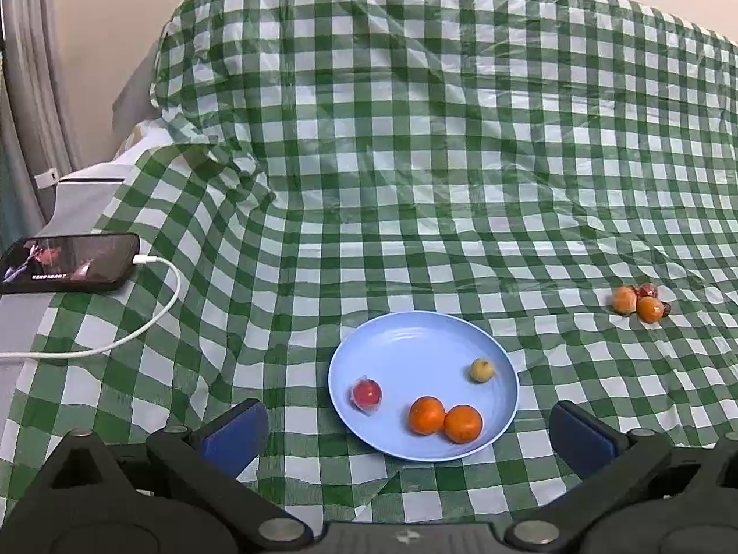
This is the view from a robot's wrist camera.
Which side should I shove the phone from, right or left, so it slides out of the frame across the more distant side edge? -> Left
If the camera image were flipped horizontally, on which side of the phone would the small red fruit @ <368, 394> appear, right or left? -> Left
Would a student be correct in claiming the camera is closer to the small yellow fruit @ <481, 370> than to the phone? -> No
